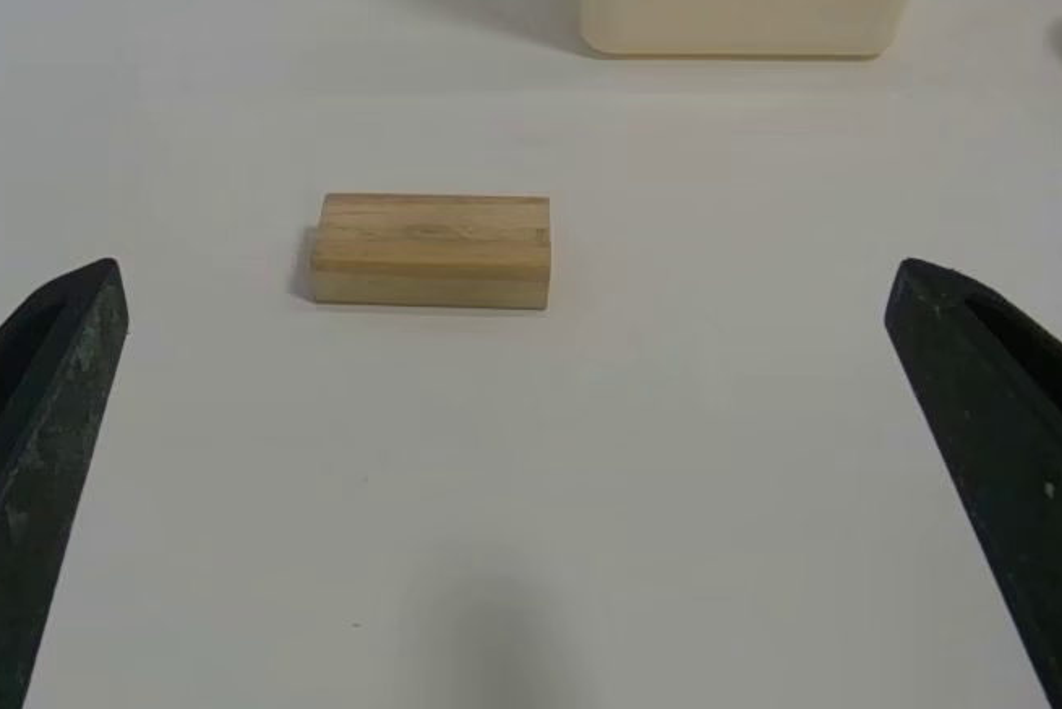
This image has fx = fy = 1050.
### Hey, how wide's the block? Tell me briefly.
It measures about 31 mm.

### What length does the block have? Tell me briefly.
I'd guess 62 mm.

